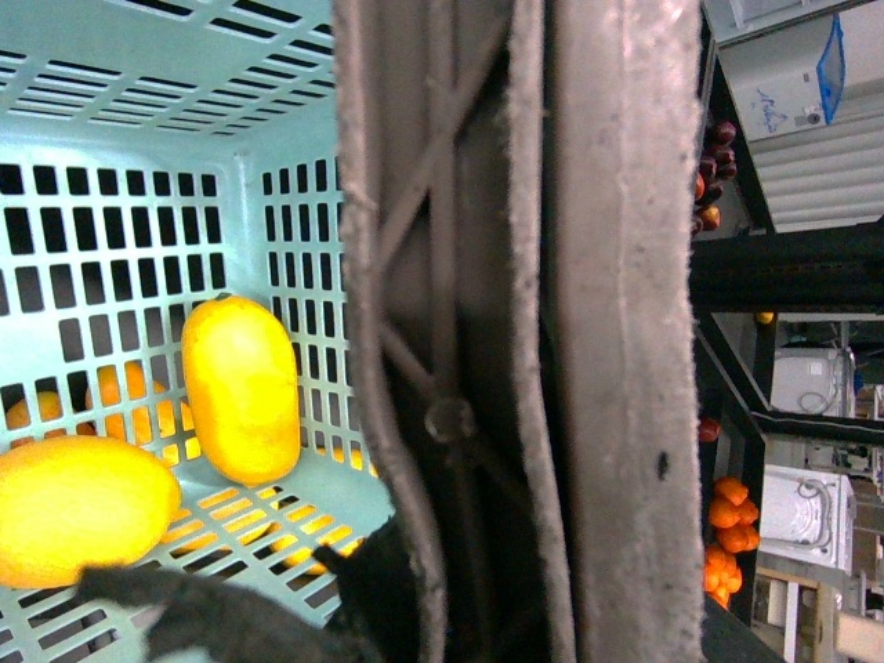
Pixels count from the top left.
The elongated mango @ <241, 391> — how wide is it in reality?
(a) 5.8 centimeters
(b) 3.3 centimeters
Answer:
a
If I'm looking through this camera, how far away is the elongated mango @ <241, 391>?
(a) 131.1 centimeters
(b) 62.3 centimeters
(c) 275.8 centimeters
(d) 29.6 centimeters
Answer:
d
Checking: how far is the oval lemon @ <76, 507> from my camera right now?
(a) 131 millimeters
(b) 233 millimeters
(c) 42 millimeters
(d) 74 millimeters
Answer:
b
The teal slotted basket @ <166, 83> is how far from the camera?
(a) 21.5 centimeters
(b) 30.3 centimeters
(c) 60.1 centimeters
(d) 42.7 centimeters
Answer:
a
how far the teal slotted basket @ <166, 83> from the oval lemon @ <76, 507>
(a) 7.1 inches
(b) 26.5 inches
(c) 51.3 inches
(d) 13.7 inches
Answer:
a
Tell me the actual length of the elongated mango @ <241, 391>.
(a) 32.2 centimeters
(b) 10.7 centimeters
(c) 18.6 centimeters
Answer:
b
